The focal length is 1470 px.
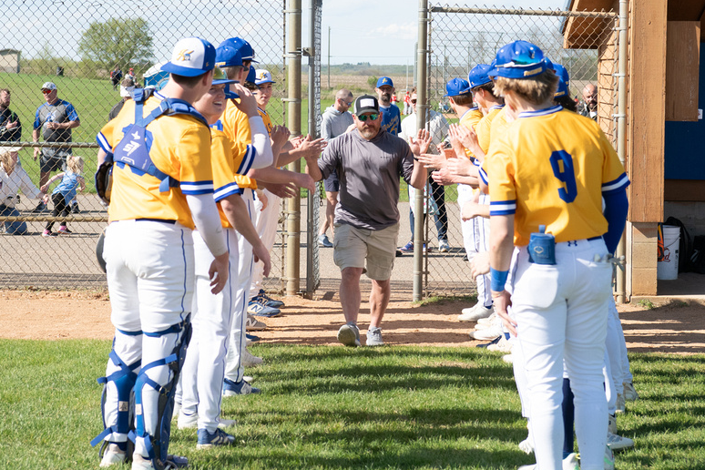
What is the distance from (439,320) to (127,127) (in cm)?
845

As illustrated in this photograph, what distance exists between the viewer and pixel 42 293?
649 inches

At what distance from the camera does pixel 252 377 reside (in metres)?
10.7

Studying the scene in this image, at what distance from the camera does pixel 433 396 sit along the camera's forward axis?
9.87m

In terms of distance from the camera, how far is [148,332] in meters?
6.65

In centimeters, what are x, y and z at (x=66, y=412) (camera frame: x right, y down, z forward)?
(-174, 108, 896)

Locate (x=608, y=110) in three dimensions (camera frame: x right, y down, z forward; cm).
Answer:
(284, -138, 1630)

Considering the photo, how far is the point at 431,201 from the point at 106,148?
44.6 ft

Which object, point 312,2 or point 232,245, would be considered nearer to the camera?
point 232,245

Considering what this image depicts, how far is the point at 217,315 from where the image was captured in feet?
26.2

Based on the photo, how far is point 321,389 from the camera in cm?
1021

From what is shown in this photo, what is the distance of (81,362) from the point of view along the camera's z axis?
11226mm

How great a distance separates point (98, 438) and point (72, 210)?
61.2ft

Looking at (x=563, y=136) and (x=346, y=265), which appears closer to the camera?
(x=563, y=136)

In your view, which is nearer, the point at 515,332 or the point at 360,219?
the point at 515,332

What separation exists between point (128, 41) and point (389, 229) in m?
8.36

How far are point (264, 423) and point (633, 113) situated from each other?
26.3ft

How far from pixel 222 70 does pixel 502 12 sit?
293 inches

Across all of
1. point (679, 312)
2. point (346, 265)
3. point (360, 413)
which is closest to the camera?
point (360, 413)

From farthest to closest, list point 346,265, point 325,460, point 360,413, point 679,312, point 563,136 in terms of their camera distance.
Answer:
point 679,312 > point 346,265 > point 360,413 > point 325,460 > point 563,136

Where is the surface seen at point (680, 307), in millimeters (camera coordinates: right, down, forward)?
(3493, 770, 15668)

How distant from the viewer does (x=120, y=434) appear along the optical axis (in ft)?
23.4

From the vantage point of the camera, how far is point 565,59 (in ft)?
61.0
